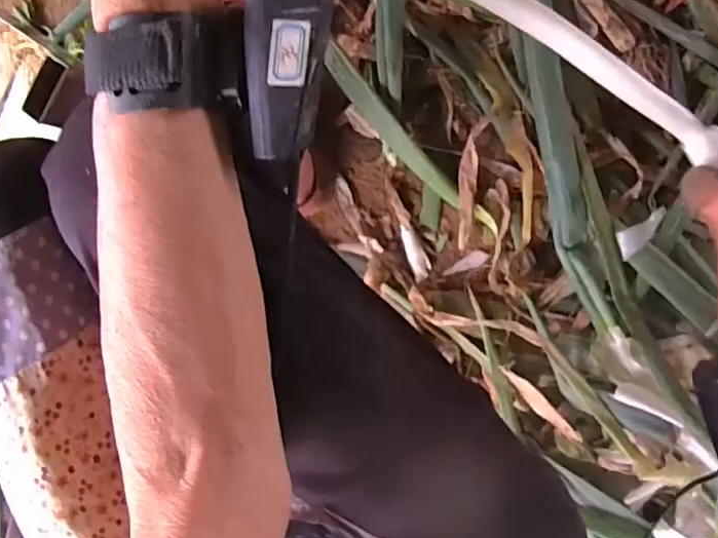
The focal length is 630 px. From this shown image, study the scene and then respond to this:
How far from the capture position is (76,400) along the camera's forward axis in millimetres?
305

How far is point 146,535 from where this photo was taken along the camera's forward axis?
0.231m

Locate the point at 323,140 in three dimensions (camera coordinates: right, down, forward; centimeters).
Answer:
(-4.1, -13.5, 66.6)

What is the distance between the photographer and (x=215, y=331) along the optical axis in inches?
9.52

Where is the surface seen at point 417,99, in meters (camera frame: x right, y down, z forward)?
(0.061, -0.188, 0.688)

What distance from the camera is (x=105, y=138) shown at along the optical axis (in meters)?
0.223

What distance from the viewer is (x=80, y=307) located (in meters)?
0.305

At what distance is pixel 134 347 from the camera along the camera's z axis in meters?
0.238

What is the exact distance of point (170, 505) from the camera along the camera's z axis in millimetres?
234

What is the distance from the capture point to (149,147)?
22.2 cm

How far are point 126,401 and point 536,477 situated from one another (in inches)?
9.06

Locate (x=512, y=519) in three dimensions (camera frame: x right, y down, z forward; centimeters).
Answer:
(8.3, 14.7, 34.1)

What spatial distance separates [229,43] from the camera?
0.227 metres
